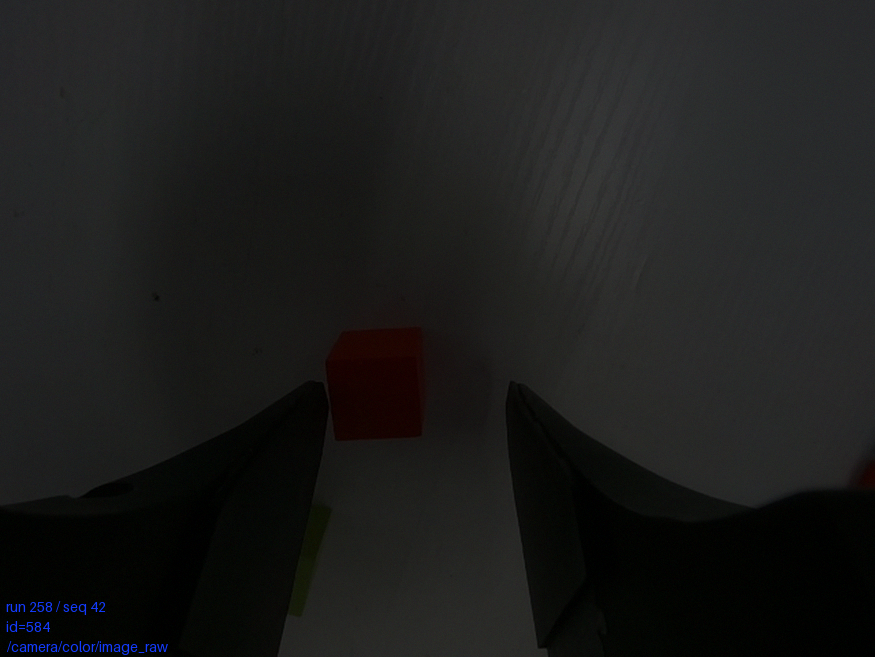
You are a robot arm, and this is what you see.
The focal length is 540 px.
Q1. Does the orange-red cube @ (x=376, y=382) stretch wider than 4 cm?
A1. No

